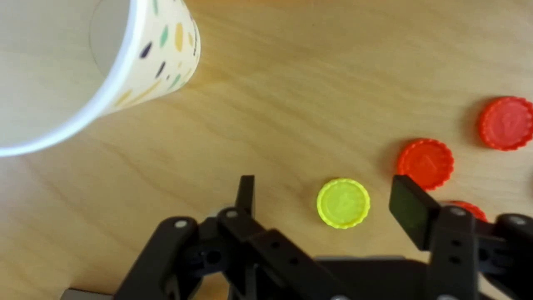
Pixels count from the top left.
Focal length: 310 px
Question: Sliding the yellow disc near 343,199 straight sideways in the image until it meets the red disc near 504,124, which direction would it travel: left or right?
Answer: Right.

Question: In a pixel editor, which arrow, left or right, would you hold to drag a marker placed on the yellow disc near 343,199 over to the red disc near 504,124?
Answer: Right.

